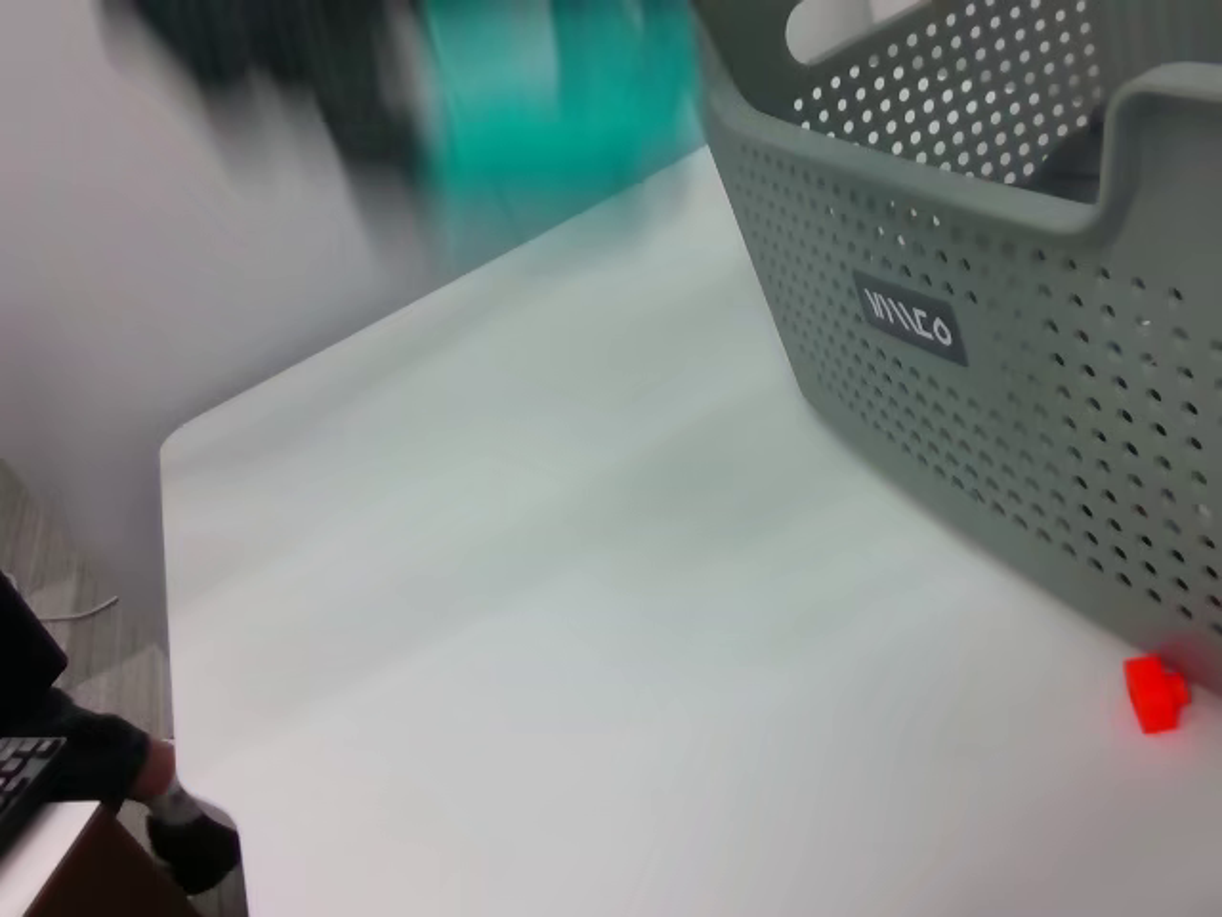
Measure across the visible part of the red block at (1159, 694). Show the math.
Real span: about 2.1 cm
Edge pixels: (1149, 657), (1170, 730)
Span in the image = sqrt((1170 - 1149)^2 + (730 - 657)^2) = 76 px
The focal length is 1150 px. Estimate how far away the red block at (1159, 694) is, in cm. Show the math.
Depth = focal length * real span / span in the image = 1150 * 2.1 / 76 = 31.8 cm
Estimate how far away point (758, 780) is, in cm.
37.6
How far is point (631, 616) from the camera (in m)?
0.464
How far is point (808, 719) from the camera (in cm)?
38.7
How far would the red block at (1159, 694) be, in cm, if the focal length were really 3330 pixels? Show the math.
Depth = focal length * real span / span in the image = 3330 * 2.1 / 76 = 92.0 cm
